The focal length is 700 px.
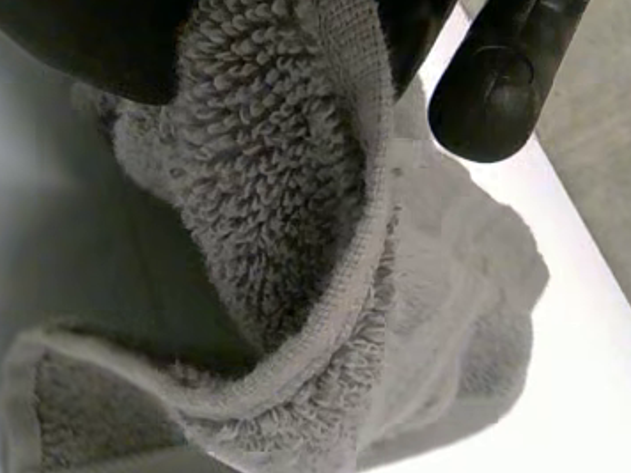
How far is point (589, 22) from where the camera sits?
67.3 centimetres

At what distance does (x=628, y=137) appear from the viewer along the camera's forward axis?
2.151ft

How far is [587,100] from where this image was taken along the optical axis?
0.68m

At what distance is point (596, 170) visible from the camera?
26.46 inches

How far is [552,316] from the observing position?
0.52 metres
